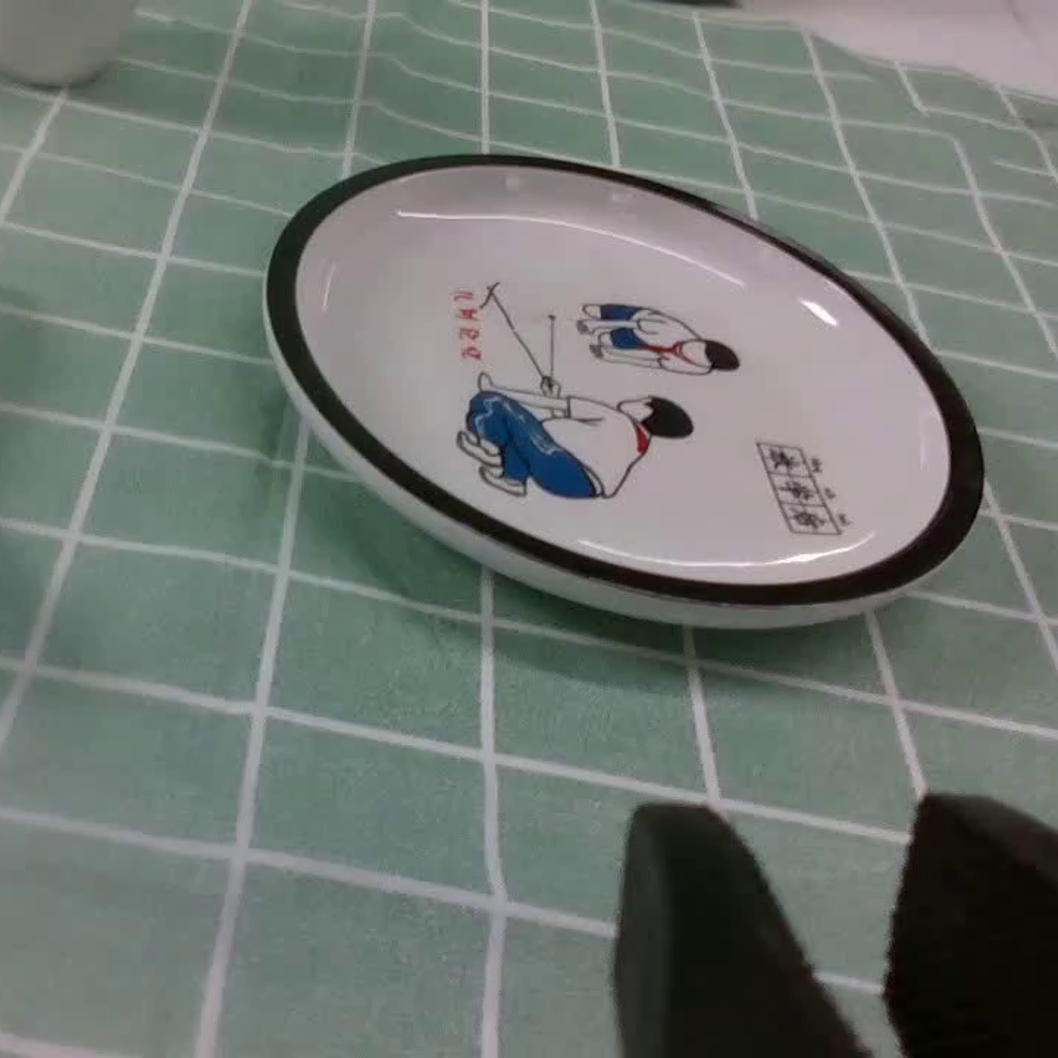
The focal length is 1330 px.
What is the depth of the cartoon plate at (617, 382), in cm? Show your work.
Real size ≈ 19.1 cm
Opposite edges: (278, 238), (956, 548)
Apparent size = √((956 - 278)² + (548 - 238)²) = 746 px
Depth = focal length × real size / apparent size = 1330 × 19.1 / 746 = 34.1 cm
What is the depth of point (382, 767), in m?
0.270
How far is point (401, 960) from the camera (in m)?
0.241
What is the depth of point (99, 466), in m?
0.319
